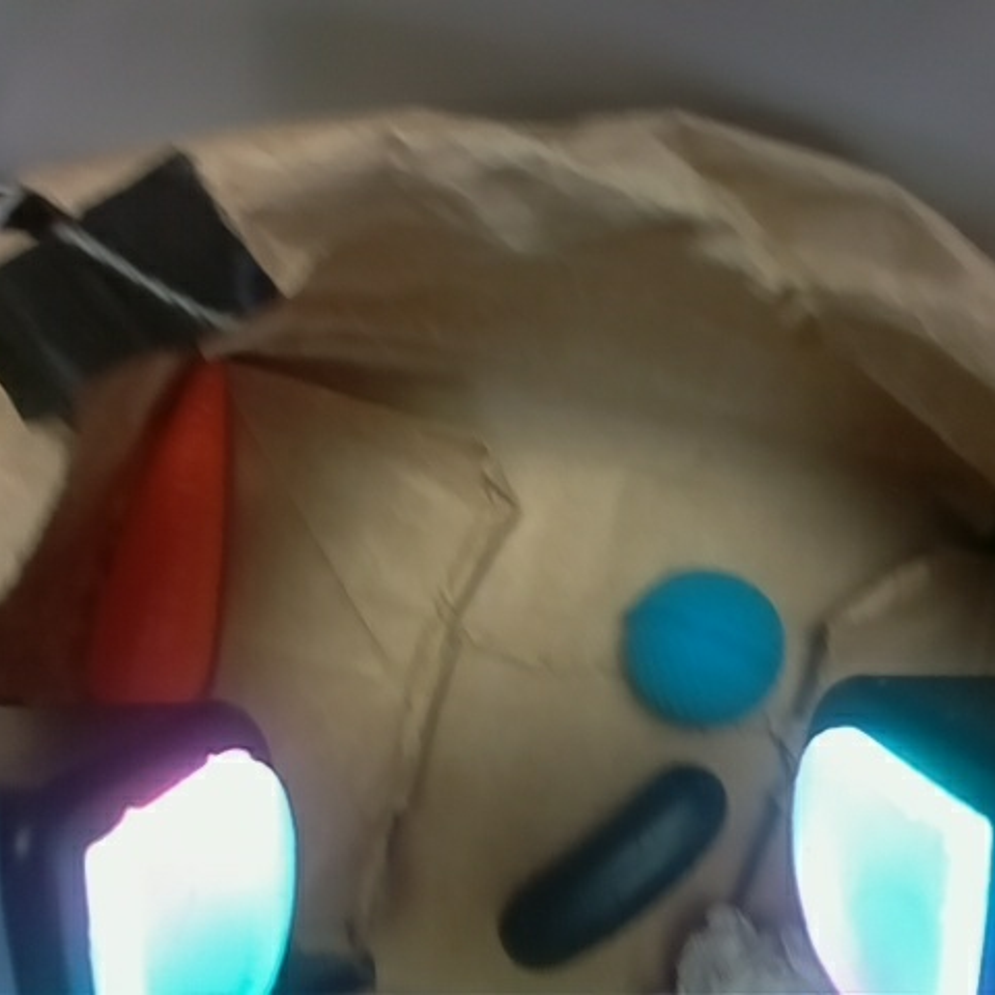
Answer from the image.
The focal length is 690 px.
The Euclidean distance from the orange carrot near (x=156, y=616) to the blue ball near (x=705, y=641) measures 14.0 centimetres.
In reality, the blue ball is 3.9 centimetres wide.
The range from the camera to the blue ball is 16.5 centimetres.
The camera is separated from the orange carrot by 17.5 centimetres.
